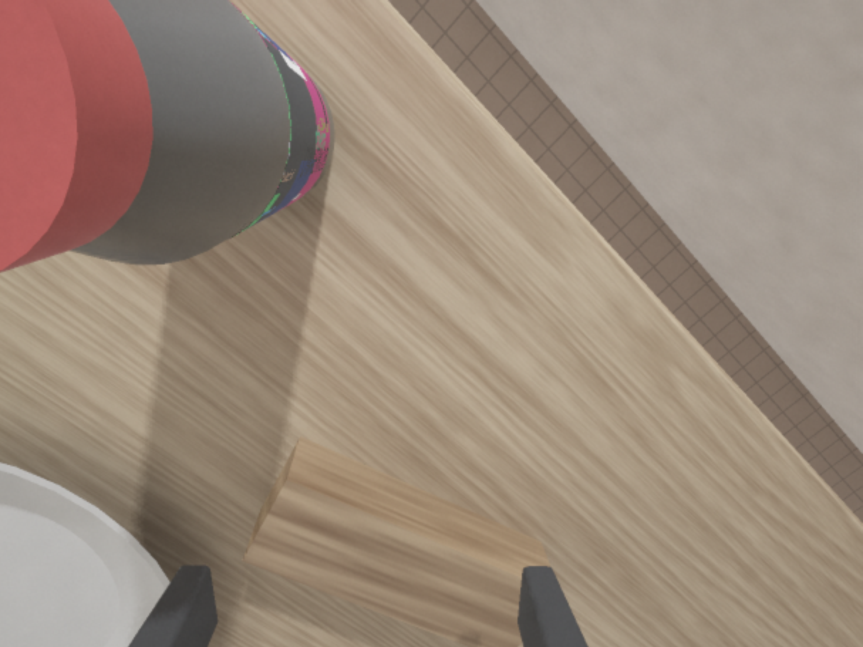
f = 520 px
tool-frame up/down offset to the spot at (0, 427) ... 1.9 centimetres up.
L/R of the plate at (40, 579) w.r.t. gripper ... Left.
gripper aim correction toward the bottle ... 1.4 centimetres left; 11.2 centimetres up.
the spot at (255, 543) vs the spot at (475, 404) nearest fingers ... The spot at (255, 543).
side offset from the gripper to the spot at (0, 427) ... 13.5 centimetres left.
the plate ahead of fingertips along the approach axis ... 5.5 centimetres.
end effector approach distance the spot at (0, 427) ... 5.8 centimetres.
